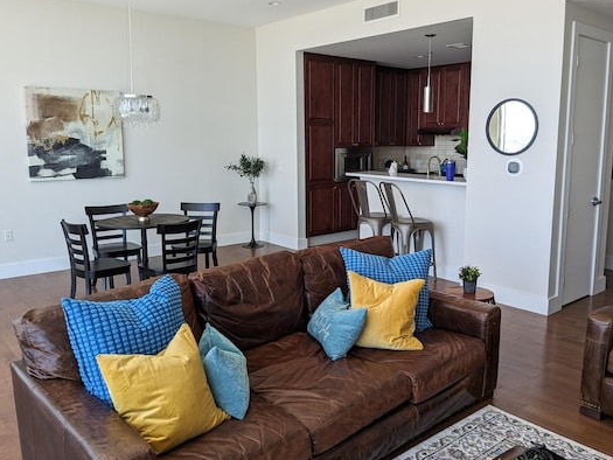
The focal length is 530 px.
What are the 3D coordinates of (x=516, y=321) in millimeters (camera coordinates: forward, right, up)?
(4300, 1718, -747)

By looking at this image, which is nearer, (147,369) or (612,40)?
(147,369)

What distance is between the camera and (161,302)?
7.26 ft

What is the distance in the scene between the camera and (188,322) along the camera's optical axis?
95.5 inches

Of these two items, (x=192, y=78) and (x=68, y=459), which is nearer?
(x=68, y=459)

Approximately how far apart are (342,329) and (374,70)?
575 centimetres

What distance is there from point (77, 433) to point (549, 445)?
2.12 m

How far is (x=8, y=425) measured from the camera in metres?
2.82

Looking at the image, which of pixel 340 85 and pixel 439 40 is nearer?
pixel 439 40

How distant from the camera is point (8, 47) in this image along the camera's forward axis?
17.5 ft

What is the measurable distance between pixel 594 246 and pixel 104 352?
4543 millimetres

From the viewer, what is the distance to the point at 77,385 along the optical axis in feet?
6.55

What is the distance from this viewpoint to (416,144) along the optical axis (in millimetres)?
8548

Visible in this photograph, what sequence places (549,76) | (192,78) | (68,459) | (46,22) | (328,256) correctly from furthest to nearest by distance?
(192,78)
(46,22)
(549,76)
(328,256)
(68,459)

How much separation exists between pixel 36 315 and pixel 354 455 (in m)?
1.39

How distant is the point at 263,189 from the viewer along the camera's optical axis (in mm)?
7491

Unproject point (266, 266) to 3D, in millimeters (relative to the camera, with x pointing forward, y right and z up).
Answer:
(2850, -213, -197)

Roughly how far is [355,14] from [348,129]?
6.52 ft

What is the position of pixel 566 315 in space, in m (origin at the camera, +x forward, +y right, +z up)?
(4.46, 2.21, -0.73)

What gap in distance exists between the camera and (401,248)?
5.56m

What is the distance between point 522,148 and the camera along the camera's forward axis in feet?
14.4

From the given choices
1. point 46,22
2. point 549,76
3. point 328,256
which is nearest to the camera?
point 328,256

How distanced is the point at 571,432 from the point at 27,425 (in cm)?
253
